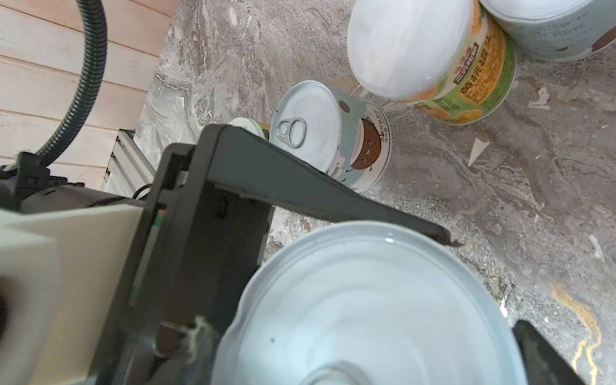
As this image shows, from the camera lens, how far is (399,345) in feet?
0.293

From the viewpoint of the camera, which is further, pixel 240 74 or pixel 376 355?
pixel 240 74

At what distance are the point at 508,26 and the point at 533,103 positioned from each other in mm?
58

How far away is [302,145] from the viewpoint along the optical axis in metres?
0.270

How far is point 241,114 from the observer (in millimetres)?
437

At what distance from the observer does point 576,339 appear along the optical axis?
0.638 feet

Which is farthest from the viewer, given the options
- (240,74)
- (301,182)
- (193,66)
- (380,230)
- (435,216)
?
(193,66)

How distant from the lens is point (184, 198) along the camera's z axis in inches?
5.52

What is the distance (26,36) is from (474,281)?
2.324ft

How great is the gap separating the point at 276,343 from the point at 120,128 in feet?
2.356

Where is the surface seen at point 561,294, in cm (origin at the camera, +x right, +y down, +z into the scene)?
(14.1, 5.3, 19.9)

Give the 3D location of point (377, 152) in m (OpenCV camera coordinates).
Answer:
(0.052, -0.029, 0.273)

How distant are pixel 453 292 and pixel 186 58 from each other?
1.812 ft

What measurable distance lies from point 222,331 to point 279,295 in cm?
5.8

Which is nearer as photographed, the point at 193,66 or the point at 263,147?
the point at 263,147

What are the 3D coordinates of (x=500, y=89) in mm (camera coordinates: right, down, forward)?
(119, -60, 211)

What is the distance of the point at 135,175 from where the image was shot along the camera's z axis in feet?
2.086

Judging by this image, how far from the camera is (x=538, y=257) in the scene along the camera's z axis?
20.7cm

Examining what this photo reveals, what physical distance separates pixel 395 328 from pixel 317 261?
2.3 cm

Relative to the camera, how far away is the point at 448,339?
0.086m

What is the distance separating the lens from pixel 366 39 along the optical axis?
0.644ft

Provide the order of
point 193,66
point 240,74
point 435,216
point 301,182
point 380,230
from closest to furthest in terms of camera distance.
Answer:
point 380,230 → point 301,182 → point 435,216 → point 240,74 → point 193,66
